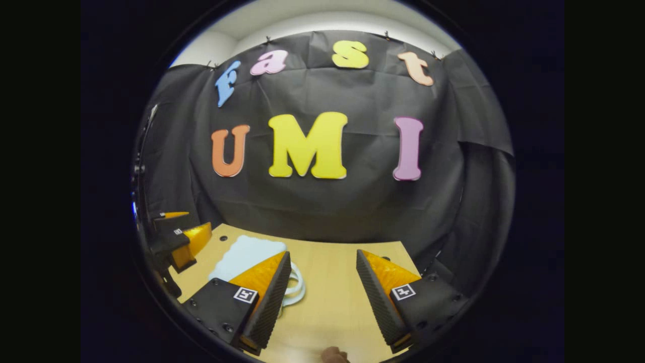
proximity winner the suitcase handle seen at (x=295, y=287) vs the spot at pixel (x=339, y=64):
The suitcase handle seen at (x=295, y=287)
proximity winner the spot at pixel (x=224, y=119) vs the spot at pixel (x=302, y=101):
The spot at pixel (x=302, y=101)
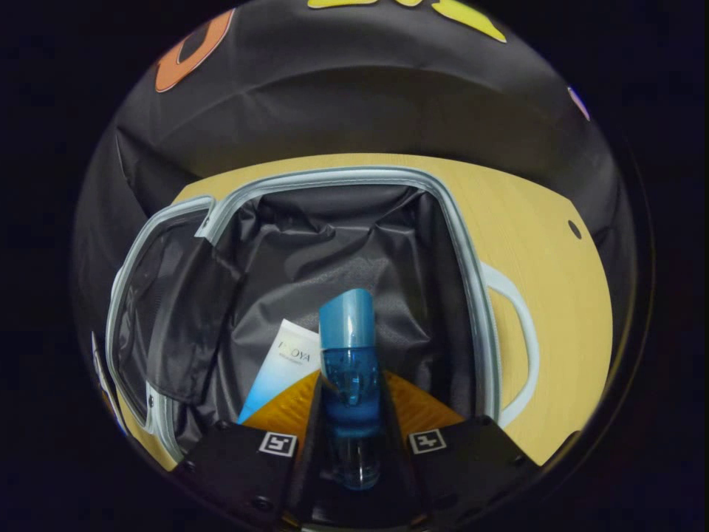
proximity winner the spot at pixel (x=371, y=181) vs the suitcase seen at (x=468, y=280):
The suitcase seen at (x=468, y=280)
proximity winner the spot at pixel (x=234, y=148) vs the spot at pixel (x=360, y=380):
The spot at pixel (x=360, y=380)
